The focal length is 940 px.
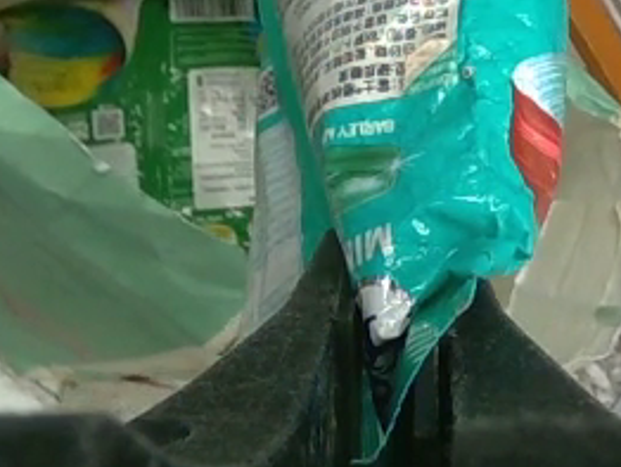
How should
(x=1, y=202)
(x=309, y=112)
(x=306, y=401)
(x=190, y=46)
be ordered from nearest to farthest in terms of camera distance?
1. (x=306, y=401)
2. (x=309, y=112)
3. (x=1, y=202)
4. (x=190, y=46)

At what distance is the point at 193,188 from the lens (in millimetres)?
396

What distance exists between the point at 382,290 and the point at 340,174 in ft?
0.07

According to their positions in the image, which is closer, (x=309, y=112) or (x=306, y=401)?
(x=306, y=401)

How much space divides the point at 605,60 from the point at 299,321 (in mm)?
328

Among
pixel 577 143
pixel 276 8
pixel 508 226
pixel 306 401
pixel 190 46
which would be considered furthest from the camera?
pixel 190 46

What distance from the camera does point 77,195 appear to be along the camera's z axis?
237 mm

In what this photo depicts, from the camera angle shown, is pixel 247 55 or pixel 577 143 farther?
pixel 247 55

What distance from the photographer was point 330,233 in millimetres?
138

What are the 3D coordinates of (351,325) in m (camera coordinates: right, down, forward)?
(0.005, 0.010, 0.106)

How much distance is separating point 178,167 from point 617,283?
186 millimetres

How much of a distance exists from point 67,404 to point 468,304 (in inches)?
15.61

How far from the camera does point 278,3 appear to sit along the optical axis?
0.17 meters

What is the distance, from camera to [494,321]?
0.10 meters

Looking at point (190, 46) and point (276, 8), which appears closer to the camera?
point (276, 8)

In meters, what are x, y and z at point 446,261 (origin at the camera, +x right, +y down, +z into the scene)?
(0.016, 0.003, 0.111)

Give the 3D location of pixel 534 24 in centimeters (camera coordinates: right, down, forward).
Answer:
(3.1, -2.8, 12.3)

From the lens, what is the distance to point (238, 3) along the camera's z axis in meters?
0.41

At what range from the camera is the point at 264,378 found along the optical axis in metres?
0.09

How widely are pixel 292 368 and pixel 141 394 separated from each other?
0.41 metres

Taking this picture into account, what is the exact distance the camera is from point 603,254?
1.031 feet

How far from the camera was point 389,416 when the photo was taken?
0.11m

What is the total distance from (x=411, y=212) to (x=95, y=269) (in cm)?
15.2
